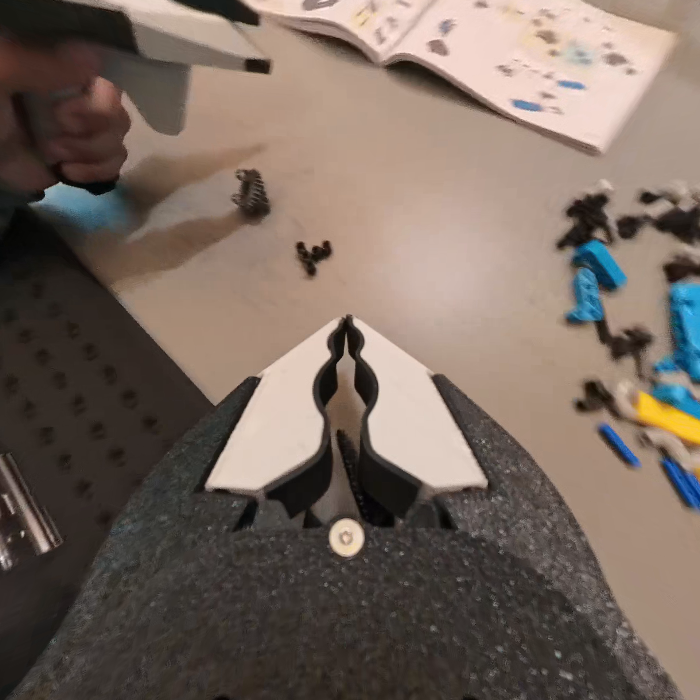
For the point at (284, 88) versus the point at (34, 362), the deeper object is the point at (284, 88).
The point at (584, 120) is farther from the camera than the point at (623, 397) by 0.053 metres.
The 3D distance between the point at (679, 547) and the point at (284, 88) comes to 0.403 metres.
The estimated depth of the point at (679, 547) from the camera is 0.147 metres.
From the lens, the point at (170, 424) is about 0.166 metres away.
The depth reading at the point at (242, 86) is 0.255 metres.
